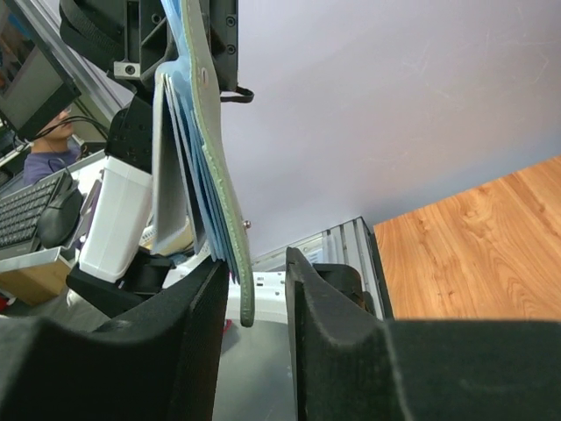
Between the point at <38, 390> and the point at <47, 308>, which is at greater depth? The point at <47, 308>
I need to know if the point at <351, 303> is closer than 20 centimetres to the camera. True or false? True
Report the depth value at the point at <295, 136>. Around 70 centimetres
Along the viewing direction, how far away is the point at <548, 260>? Around 51 centimetres
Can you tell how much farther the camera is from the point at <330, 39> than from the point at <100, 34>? Around 30 centimetres
